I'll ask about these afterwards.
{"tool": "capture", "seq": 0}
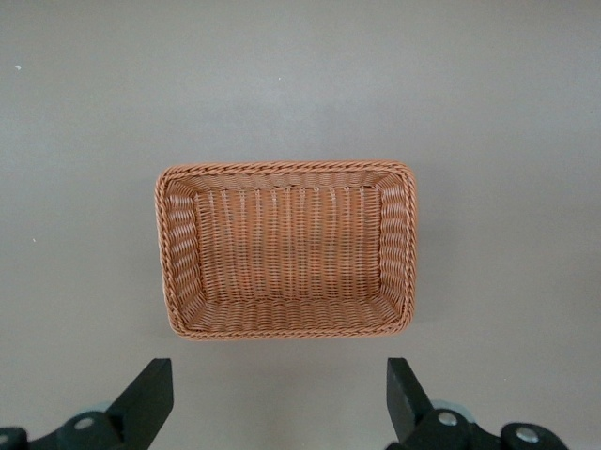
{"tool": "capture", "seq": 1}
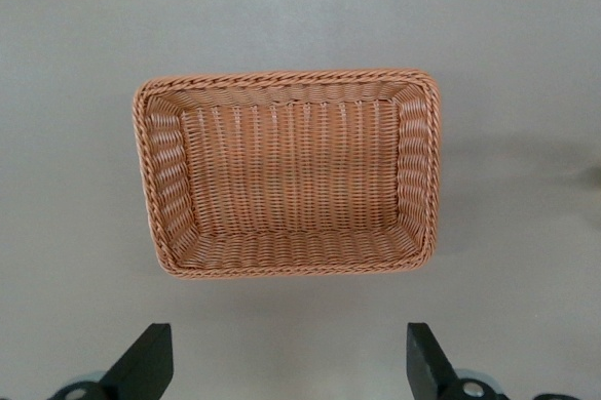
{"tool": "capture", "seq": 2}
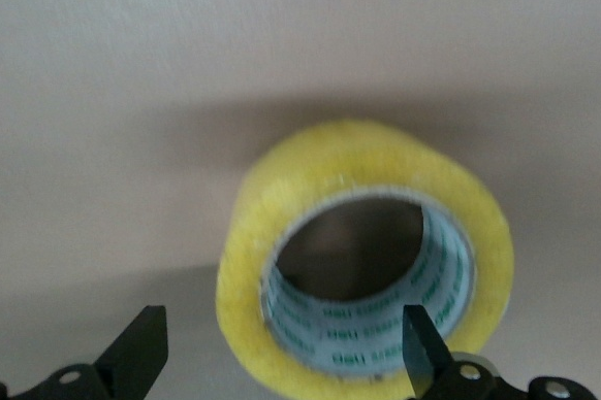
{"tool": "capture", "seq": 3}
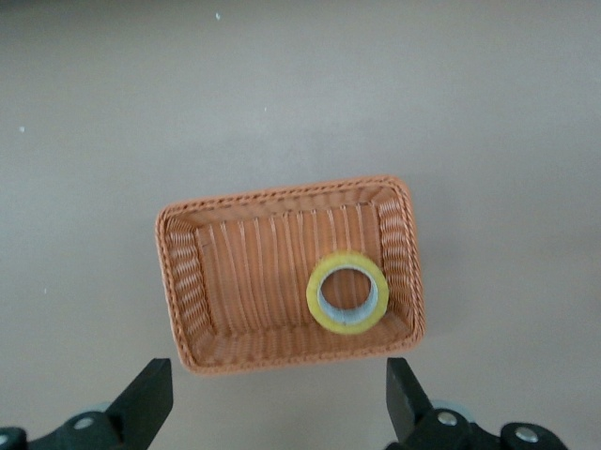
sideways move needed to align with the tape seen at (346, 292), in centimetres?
7.5 to the right
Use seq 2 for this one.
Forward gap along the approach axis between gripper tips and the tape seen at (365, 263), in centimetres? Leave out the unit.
2.8
